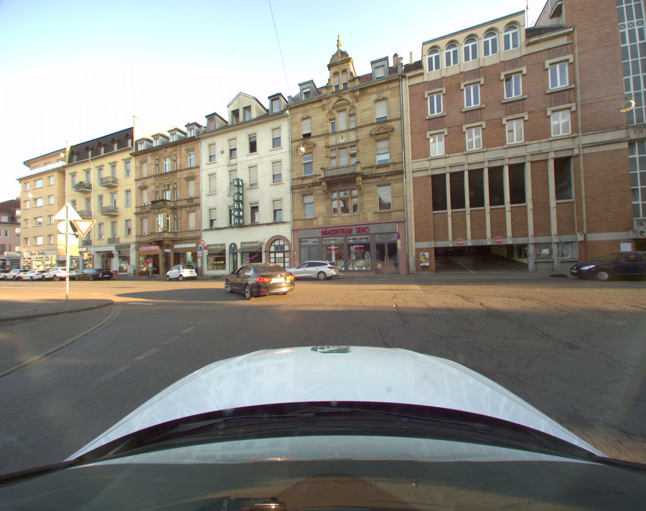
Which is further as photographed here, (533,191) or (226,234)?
(226,234)

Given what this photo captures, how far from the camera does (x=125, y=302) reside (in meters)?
10.2

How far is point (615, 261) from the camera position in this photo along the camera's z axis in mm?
12722

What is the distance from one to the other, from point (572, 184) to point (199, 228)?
111ft

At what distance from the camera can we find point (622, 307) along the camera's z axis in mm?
6156

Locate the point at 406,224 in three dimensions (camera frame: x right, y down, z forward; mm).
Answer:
(6593, -2438, 20098)

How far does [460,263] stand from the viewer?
23.4m

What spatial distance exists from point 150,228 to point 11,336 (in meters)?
29.7

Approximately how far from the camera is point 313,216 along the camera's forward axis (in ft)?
76.6

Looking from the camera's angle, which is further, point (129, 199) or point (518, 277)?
point (129, 199)

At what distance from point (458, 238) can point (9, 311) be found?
2378 cm

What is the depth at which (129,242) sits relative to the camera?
105 feet

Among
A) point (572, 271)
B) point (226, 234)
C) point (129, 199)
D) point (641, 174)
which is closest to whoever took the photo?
point (572, 271)

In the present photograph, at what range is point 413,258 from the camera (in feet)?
65.4

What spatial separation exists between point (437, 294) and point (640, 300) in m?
5.36

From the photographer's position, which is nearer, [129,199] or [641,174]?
[641,174]

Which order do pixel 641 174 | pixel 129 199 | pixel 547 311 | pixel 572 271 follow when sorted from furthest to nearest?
1. pixel 129 199
2. pixel 641 174
3. pixel 572 271
4. pixel 547 311

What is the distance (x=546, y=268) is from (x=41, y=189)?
67802 mm

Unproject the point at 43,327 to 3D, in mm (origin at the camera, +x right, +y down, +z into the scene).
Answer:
(-7531, 1922, 6406)

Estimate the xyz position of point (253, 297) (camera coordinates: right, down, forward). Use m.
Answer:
(-2.83, 1.62, 9.26)

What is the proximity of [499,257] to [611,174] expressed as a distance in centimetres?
1028

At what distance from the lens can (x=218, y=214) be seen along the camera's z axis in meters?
26.8

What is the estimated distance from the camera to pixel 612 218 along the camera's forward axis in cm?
1583
